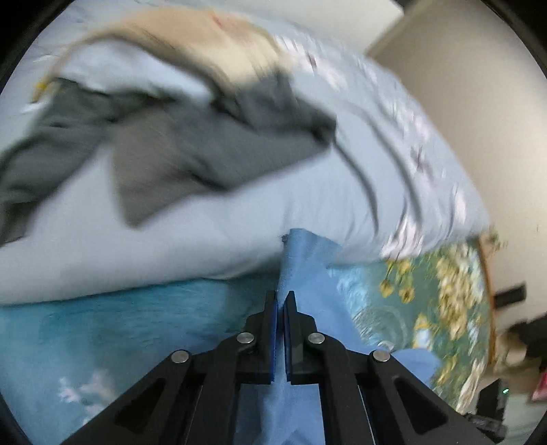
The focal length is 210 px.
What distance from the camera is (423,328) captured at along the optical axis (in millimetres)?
253

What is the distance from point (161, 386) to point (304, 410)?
132 mm

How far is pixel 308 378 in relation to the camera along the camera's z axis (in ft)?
0.202

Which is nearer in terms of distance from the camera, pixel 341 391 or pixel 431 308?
pixel 341 391

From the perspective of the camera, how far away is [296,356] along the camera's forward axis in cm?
6.8

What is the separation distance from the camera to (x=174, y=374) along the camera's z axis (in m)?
0.051

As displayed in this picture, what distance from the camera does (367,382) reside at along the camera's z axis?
0.183ft

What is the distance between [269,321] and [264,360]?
0.022 meters

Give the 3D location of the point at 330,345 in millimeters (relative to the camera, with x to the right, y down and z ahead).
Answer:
(20, 40, 69)

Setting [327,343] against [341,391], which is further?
[327,343]

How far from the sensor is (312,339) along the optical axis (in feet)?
0.239

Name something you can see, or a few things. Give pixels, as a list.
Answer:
- grey garment [191,151]
- pale blue flowered duvet [205,236]

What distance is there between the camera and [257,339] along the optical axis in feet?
0.251

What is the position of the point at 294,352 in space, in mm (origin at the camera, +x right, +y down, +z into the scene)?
(7, 43, 70)

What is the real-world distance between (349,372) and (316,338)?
0.022 meters

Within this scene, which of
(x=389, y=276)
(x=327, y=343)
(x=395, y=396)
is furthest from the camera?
(x=389, y=276)

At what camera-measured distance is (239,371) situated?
6.1 centimetres
